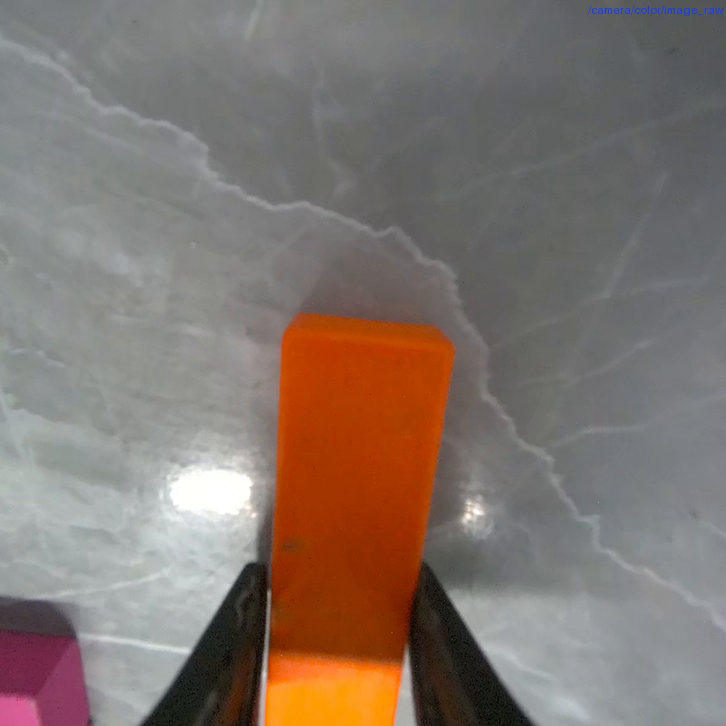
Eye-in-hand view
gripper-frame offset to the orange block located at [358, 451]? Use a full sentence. The TCP reaches the orange block located at [358, 451] after a tool-frame translation of 7 mm to the right, 40 mm up and 3 mm back.
